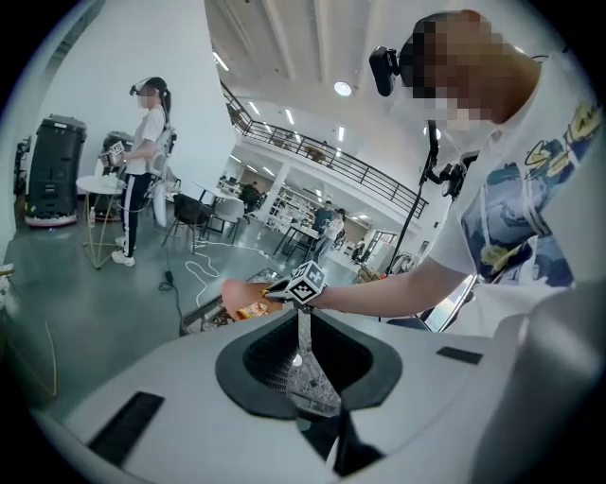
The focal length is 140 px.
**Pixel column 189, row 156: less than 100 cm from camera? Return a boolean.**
false

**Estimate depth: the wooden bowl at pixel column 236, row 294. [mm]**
491 mm

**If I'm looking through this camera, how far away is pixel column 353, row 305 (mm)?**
327 mm

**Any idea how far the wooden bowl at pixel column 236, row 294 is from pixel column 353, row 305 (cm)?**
41.6 cm

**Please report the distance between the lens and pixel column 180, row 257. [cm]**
137.7 cm

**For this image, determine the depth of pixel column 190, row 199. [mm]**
1267 mm

